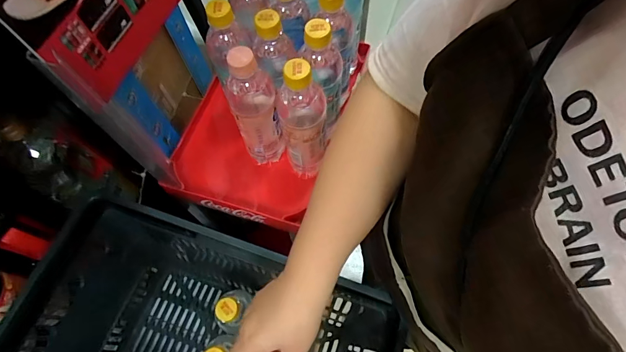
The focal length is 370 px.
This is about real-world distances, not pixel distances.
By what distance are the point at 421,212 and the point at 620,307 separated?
0.104 metres

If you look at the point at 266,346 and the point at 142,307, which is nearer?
the point at 266,346

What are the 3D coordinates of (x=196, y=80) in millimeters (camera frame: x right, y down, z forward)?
(-204, -168, 646)

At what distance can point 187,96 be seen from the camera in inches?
24.62

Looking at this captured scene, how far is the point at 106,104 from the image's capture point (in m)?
0.385

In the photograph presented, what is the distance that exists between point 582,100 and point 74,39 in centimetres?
38.2

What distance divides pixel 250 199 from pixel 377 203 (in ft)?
0.880

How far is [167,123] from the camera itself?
0.553 m

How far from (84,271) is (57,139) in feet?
0.650

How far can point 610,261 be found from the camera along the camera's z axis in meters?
0.156

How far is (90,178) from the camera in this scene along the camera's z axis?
0.601m

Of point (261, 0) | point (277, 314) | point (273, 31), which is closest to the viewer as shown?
point (277, 314)

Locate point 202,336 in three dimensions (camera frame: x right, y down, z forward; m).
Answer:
(-0.202, 0.294, 0.672)

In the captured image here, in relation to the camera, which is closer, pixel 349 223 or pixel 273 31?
pixel 349 223

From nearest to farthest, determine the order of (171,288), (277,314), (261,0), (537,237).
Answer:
(537,237) → (277,314) → (261,0) → (171,288)

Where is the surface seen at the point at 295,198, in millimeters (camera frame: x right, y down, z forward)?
(-26, 34, 554)

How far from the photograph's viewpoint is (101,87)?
1.241ft

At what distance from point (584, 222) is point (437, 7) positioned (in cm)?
15.8

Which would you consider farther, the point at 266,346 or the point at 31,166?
the point at 31,166

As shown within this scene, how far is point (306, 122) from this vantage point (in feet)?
1.465

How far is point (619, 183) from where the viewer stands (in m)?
0.150

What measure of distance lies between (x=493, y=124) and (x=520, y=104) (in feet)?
0.055

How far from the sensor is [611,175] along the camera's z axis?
6.00 inches
